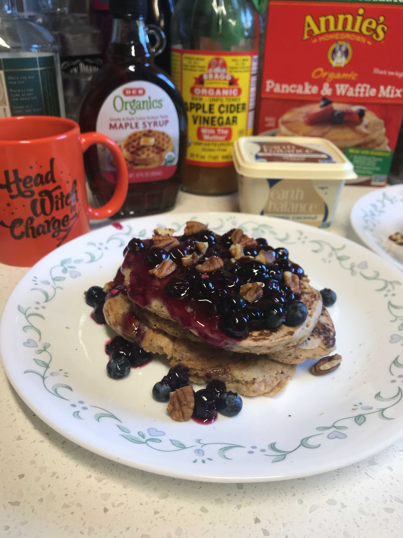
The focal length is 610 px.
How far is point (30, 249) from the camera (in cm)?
46.5
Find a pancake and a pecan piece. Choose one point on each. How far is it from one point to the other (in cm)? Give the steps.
Pancake: pixel (218, 359), depth ≈ 37.2 cm
Pecan piece: pixel (181, 403), depth ≈ 34.3 cm
Gap in the image plane ≈ 3.0 cm
Depth gap = 37.2 - 34.3 = 2.9 cm
Straight-line distance = √(gap in the image plane² + depth gap²) = √(3.0² + 2.9²) = 4.2 cm
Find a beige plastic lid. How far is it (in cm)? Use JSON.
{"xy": [290, 158], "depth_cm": 53.0}
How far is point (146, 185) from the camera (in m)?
0.541
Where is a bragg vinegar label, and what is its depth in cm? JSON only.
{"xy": [215, 101], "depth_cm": 56.2}
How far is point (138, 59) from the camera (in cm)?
49.6
